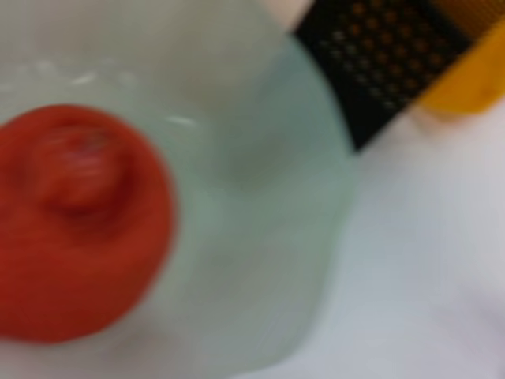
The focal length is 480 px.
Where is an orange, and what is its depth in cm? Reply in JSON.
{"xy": [75, 226], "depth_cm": 16.4}
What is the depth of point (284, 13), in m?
0.347
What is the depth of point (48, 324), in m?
0.163
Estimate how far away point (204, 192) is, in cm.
25.0
